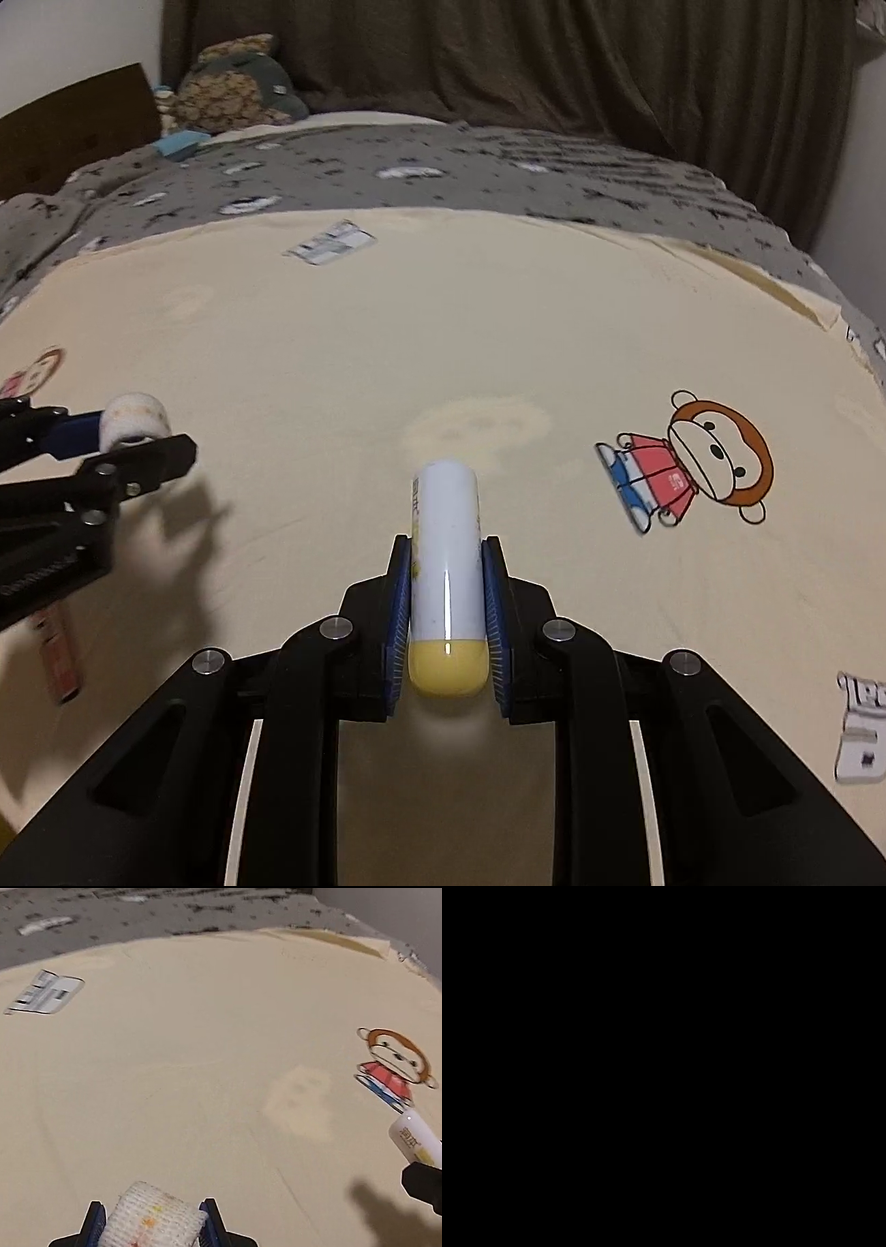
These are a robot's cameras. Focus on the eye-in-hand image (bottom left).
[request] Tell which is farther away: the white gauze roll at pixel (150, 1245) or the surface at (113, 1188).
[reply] The surface at (113, 1188)
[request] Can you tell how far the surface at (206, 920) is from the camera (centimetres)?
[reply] 51.0 cm
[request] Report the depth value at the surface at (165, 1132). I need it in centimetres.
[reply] 20.4 cm
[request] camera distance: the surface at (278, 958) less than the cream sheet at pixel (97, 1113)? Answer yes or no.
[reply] No
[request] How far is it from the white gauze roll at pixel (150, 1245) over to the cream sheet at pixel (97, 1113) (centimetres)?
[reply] 13.6 cm
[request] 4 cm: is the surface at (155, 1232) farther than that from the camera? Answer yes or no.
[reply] Yes
